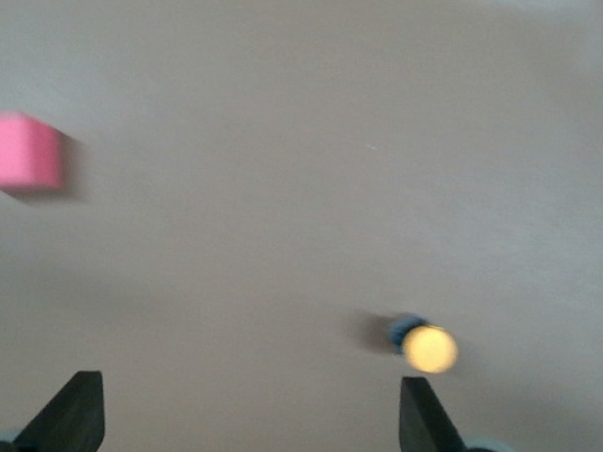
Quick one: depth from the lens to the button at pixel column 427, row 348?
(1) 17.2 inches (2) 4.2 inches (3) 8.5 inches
1
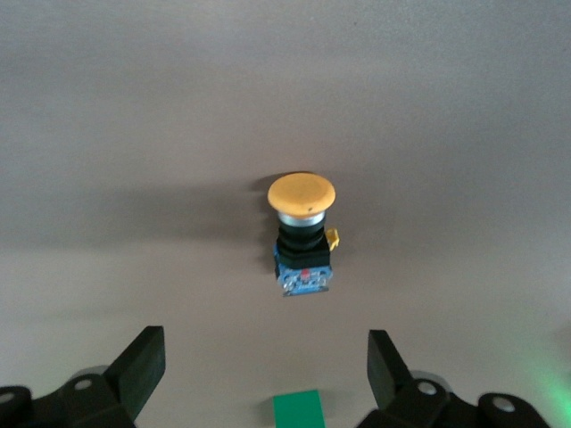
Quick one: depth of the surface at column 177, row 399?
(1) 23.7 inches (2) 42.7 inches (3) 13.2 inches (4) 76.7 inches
3
